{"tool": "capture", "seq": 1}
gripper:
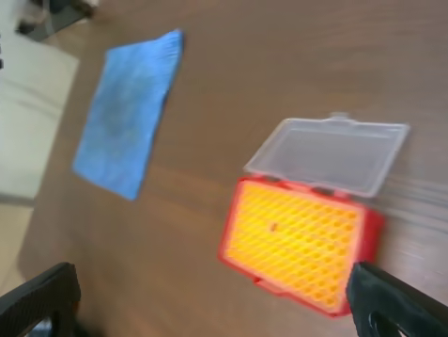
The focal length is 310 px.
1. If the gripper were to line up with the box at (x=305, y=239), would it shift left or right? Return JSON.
{"value": "right"}
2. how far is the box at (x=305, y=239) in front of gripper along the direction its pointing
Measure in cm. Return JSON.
{"value_cm": 11.7}
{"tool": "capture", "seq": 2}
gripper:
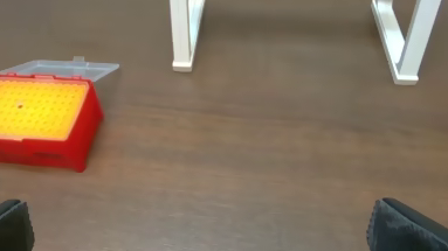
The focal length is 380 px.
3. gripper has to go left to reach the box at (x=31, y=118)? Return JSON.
{"value": true}
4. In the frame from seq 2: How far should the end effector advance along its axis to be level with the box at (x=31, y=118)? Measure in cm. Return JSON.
{"value_cm": 25.7}
